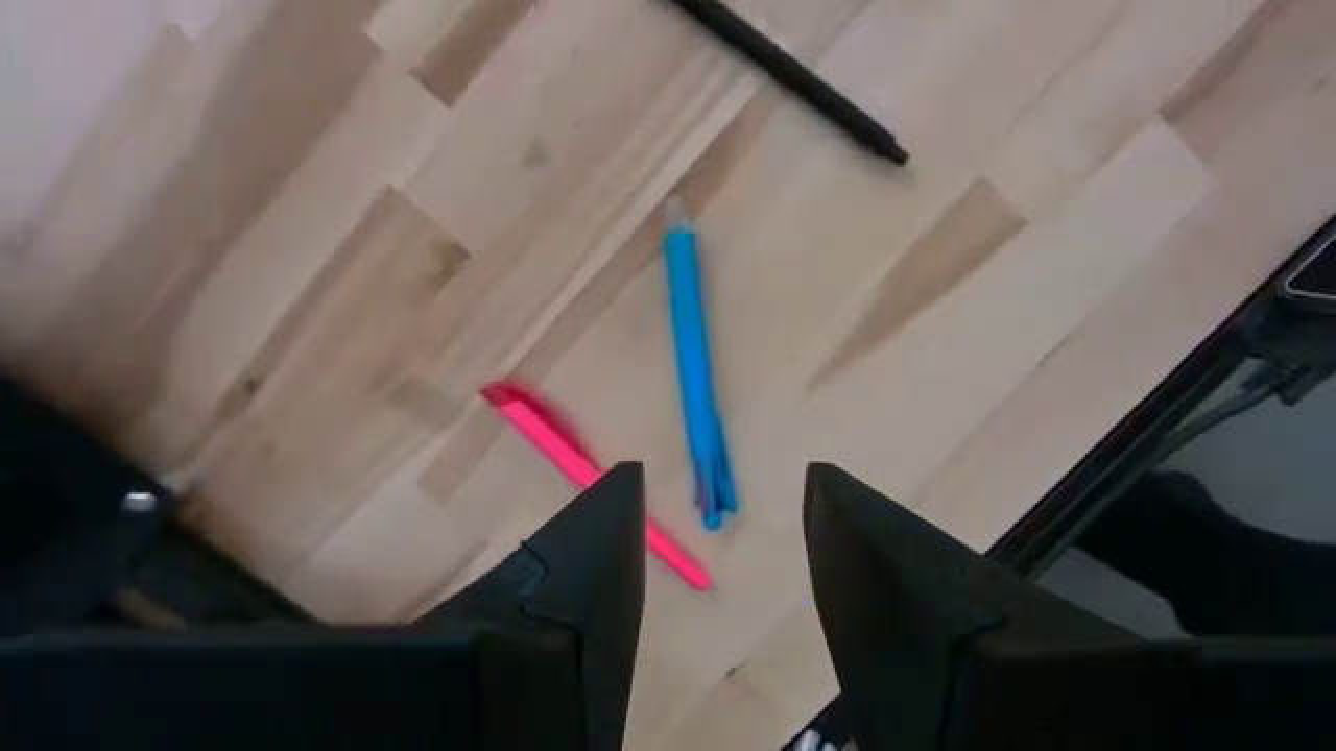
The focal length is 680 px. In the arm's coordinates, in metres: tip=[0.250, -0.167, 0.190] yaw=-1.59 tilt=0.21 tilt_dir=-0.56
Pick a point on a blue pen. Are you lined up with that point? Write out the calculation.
Blue pen: pixel (696, 376)
Where the gripper would land: (649, 351)
Error right in the picture ≈ 0.019 m
Error up in the picture ≈ -0.010 m
Picture right, in the arm's axes = (cos(yaw), sin(yaw)) = (cos(-1.59), sin(-1.59)) = (-0.019, -1.000)
Picture up, in the arm's axes = (-sin(yaw), cos(yaw)) = (1.000, -0.019)
Move = error right × picture right + error up × picture up = 0.019 × (-0.019, -1.000) + (-0.010) × (1.000, -0.019) = (-0.010, -0.019) m
Goal = tip + move = (0.250, -0.167) + (-0.010, -0.019) = (0.240, -0.186) m
Distance to move = √((-0.010)² + (-0.019)²) = 0.021 m
Lined up (within 0.02 m)? 0.021 ≥ 0.02, so no
